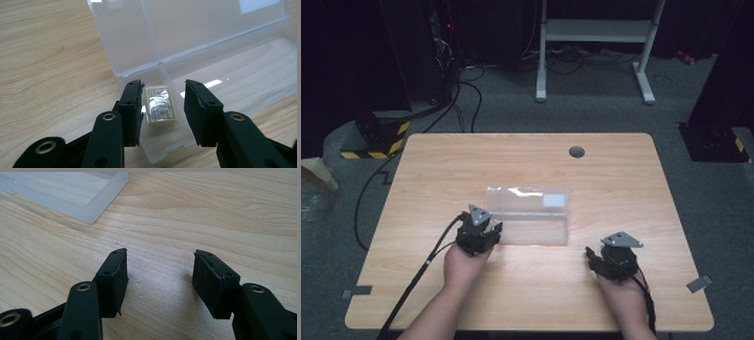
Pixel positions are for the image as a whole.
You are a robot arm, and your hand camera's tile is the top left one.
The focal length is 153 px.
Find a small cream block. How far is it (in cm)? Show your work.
Position in the image: (160, 106)
Endpoints: (156, 86), (162, 121)
Size in the image = sqrt((162 - 156)^2 + (121 - 86)^2) = 36 px
Real size ≈ 3.1 cm
Depth = focal length * real size / size in the image = 153 * 3.1 / 36 = 13.2 cm
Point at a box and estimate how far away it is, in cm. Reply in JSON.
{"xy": [196, 42], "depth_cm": 14.9}
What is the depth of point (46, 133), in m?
0.126
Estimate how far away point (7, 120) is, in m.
0.132
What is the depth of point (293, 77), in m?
0.153
